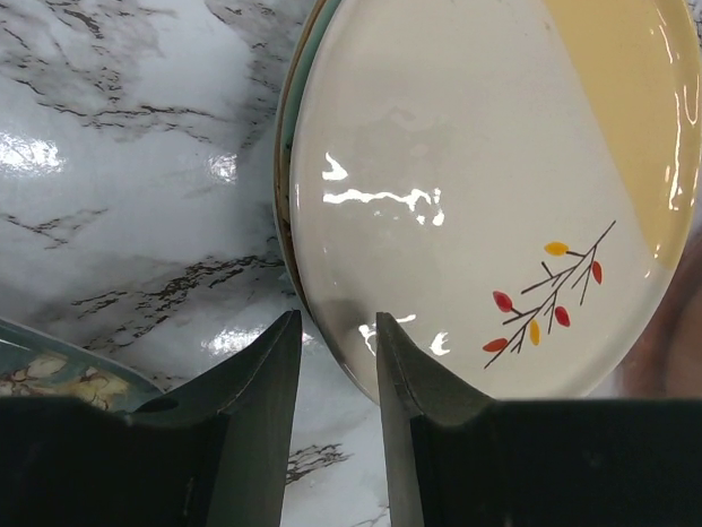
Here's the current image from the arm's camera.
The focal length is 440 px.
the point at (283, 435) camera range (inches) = 4.4
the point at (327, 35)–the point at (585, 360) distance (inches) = 7.3
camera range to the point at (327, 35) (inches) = 4.8
